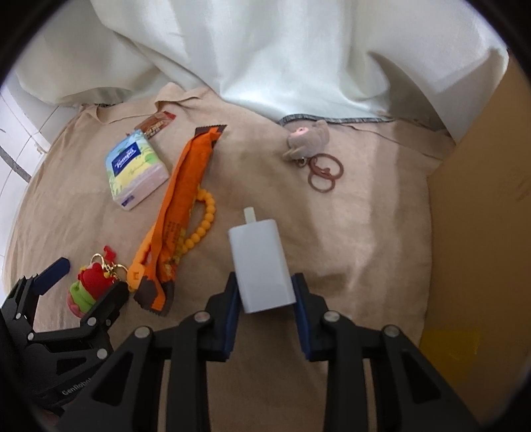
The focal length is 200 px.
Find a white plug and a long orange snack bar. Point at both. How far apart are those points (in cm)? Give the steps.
White plug: at (262, 273), depth: about 9.9 cm
Long orange snack bar: at (153, 294), depth: about 10.7 cm
Difference in the image plane: about 6.9 cm
Depth difference = 10.7 - 9.9 = 0.8 cm
Straight-line distance = sqrt(difference in the image plane^2 + depth difference^2) = sqrt(6.9^2 + 0.8^2) = 6.9 cm
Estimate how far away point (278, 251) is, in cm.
10.3
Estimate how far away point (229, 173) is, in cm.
16.1
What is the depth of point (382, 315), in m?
0.112
